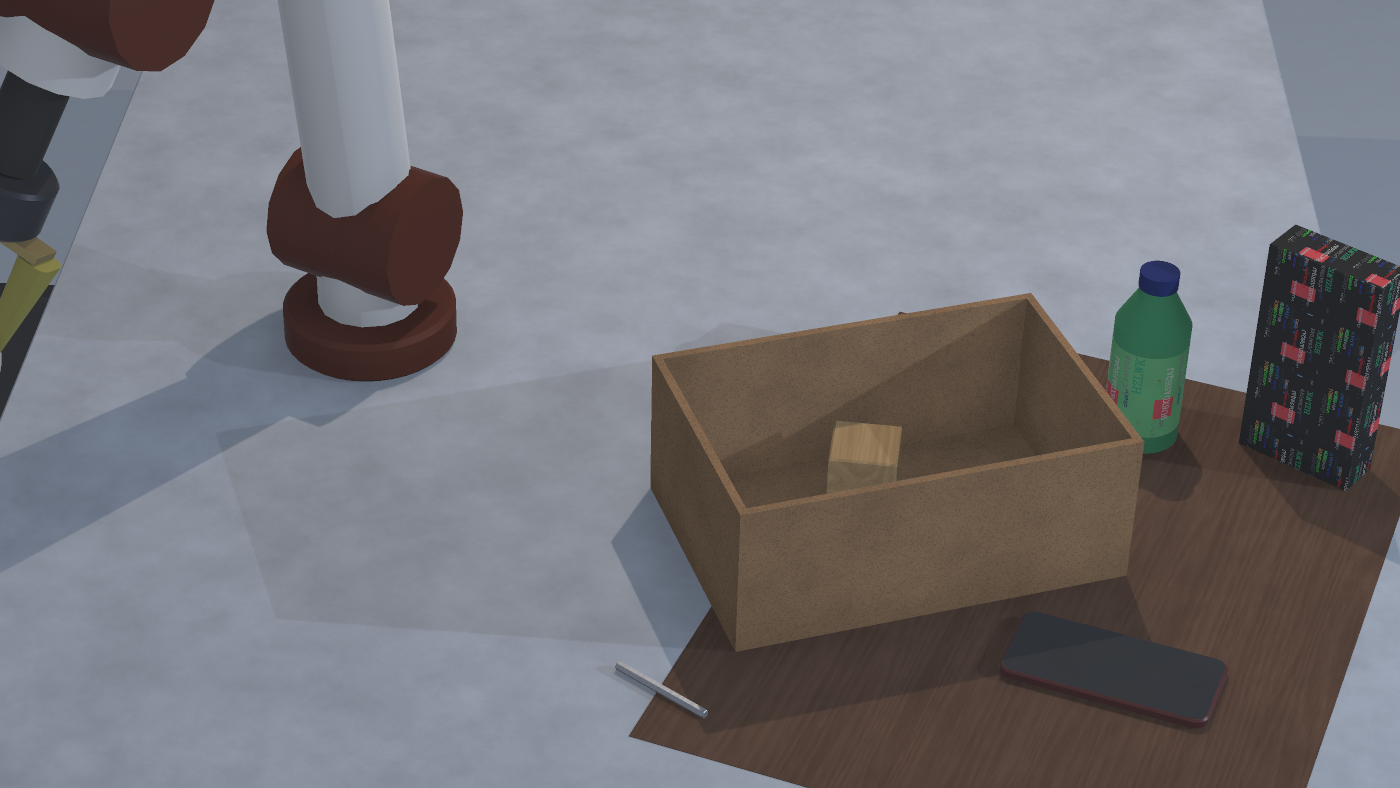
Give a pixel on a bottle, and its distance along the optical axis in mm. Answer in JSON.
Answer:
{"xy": [1151, 356], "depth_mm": 2209}

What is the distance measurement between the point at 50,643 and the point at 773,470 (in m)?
0.551

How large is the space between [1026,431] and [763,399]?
217 mm

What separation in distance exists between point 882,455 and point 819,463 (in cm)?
8.7

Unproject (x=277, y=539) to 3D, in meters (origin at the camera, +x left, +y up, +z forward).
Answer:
(0.309, -0.106, 2.150)

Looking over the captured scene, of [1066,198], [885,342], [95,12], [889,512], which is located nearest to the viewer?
[95,12]

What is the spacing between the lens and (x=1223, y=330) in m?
2.404

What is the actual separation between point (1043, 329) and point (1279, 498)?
22.2cm

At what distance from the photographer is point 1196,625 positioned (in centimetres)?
209.1

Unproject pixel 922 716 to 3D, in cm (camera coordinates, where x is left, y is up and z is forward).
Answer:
(-15.2, -22.0, 200.4)

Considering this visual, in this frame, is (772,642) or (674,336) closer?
(772,642)

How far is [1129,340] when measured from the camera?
221.0 centimetres

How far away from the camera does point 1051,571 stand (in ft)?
6.921

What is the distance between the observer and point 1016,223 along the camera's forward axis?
2534mm

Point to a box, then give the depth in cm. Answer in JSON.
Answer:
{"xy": [1321, 356], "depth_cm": 218.4}

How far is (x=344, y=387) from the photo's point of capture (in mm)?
2311

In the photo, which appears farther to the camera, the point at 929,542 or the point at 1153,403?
the point at 1153,403

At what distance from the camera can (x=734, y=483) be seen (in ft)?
7.258

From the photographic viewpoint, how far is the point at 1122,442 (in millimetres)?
2066
